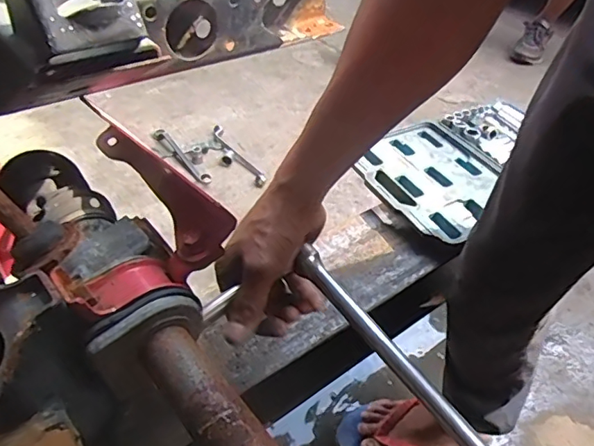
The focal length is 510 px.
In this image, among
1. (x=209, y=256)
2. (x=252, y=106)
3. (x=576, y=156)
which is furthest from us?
(x=252, y=106)

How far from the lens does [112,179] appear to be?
3.847 feet

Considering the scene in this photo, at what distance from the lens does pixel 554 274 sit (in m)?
0.510

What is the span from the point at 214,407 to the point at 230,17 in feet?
1.297

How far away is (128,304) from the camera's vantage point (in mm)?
322

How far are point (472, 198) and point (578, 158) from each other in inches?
10.01

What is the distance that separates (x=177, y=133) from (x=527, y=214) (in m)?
1.028

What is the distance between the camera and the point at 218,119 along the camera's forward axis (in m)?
1.403

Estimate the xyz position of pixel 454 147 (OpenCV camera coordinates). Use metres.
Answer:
(0.246, -0.117, 0.777)

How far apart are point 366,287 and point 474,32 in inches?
12.98

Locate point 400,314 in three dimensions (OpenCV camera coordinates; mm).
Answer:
(145, 127, 703)

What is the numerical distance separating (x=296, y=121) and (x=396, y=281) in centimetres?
89.3

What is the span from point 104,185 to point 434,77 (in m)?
0.953

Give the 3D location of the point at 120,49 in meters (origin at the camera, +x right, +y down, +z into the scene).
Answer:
(-0.108, -0.107, 0.315)

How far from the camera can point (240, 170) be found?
1.233 metres

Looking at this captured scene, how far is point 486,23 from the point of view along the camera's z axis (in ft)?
1.149

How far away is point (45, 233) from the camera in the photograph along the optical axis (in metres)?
0.347

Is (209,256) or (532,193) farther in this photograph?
(532,193)

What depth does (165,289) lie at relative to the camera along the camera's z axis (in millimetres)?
334

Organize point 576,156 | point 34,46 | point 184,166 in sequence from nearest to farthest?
point 34,46, point 576,156, point 184,166

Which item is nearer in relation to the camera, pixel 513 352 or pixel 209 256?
pixel 209 256

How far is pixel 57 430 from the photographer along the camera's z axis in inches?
11.68

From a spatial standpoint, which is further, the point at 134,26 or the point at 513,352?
the point at 513,352
